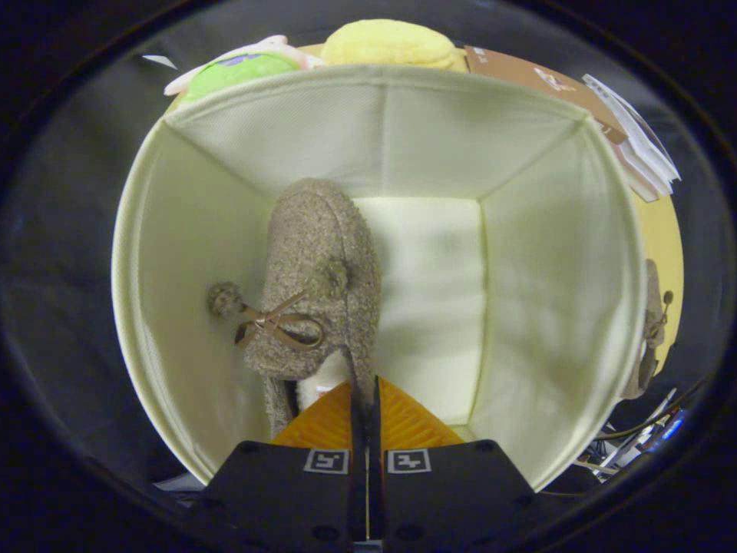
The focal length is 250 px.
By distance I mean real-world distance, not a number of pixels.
For the log: distance between point (195,326) and point (517,385)? Roughly is fine.
They're about 0.23 m apart.
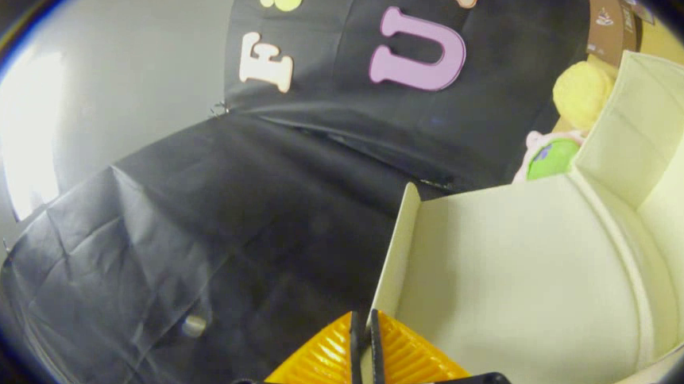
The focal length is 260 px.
For the log: distance between point (353,224) and point (272,288)? Roughly is fine.
They're about 0.33 m apart.
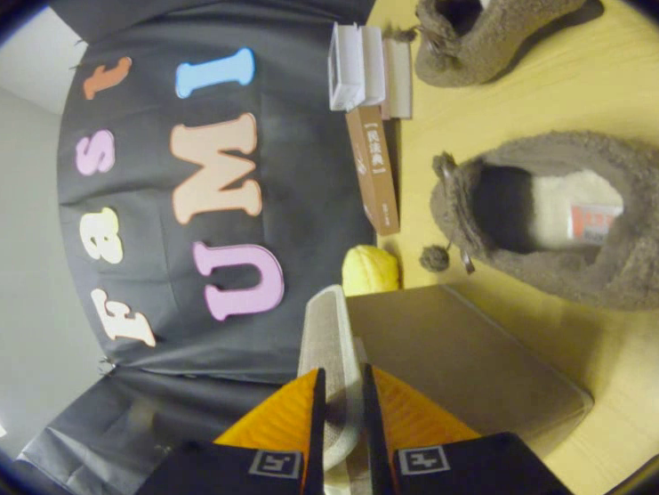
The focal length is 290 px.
For the log: distance between point (421,136) and point (421,173)? Roughly is fine.
They're about 0.06 m apart.
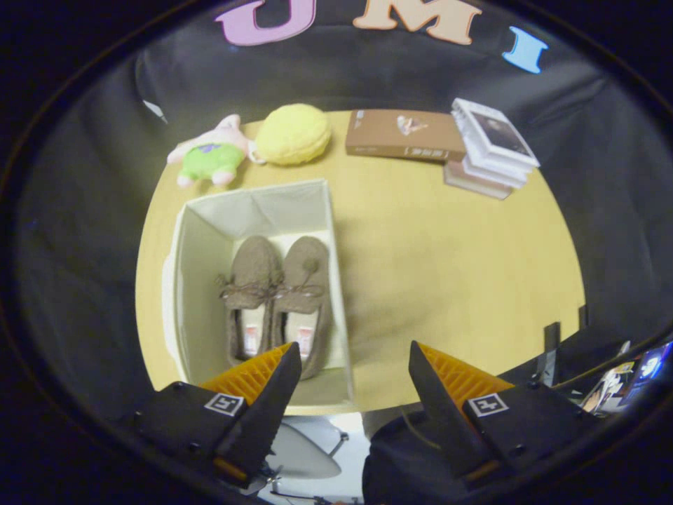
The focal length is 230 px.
For the log: distance between point (202,335) and point (546,297)? Roughly is fine.
They're about 0.67 m apart.
